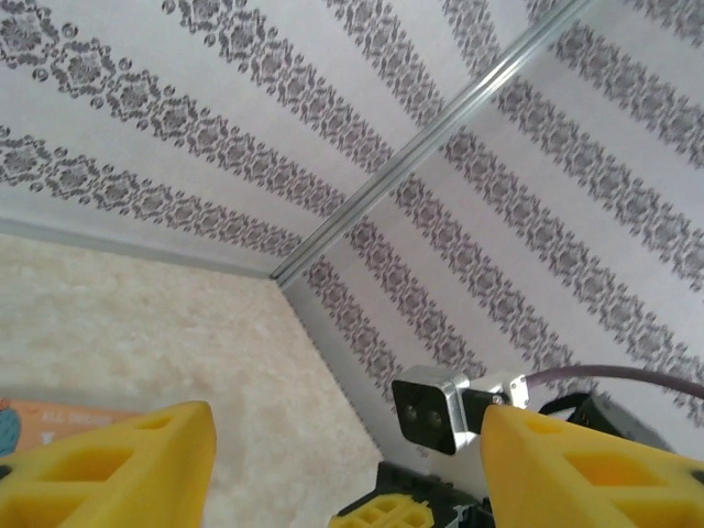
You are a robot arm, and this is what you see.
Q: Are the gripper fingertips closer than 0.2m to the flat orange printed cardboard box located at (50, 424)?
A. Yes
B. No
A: B
